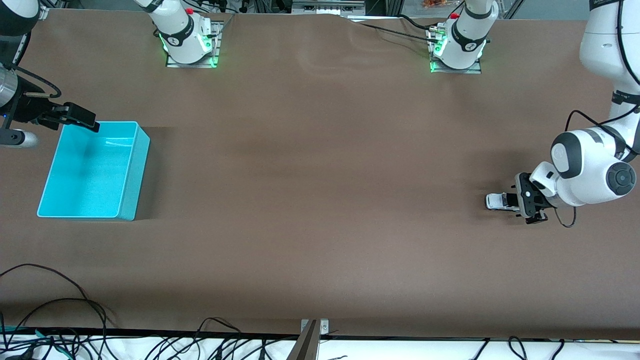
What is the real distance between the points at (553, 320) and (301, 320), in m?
0.747
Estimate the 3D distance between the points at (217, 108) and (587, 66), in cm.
106.5
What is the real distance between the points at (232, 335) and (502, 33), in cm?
147.0
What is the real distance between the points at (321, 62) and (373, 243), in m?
0.705
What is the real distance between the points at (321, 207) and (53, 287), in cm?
85.7
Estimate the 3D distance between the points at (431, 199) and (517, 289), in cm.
36.7
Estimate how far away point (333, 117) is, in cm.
118.2
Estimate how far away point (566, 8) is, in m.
2.327
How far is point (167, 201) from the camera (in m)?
1.081
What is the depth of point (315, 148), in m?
1.143
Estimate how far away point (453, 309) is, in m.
0.977
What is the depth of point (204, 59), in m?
1.267
